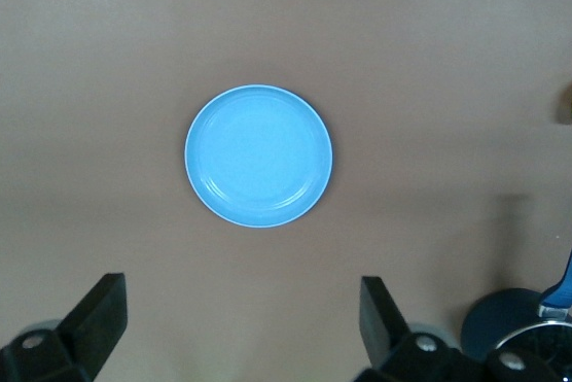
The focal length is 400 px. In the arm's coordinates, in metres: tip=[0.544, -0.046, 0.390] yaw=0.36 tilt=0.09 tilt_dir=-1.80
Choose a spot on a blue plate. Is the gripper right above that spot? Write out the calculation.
Blue plate: at (257, 143)
Spot straight below the gripper: (277, 129)
Offset right in the image ~ -0.027 m
Offset up in the image ~ -0.020 m
Image right, in the arm's axes = (cos(yaw), sin(yaw)) = (cos(0.36), sin(0.36)) = (0.936, 0.352)
Image up, in the arm's axes = (-sin(yaw), cos(yaw)) = (-0.352, 0.936)
Move = offset right * image right + offset up * image up = -0.027 * (0.936, 0.352) + (-0.020) * (-0.352, 0.936) = (-0.018, -0.028) m
New position = tip + move = (0.544, -0.046) + (-0.018, -0.028) = (0.526, -0.074) m
Distance to move = sqrt((-0.018)**2 + (-0.028)**2) = 0.033 m
Lined up (within 0.02 m)? 0.033 >= 0.02, so no
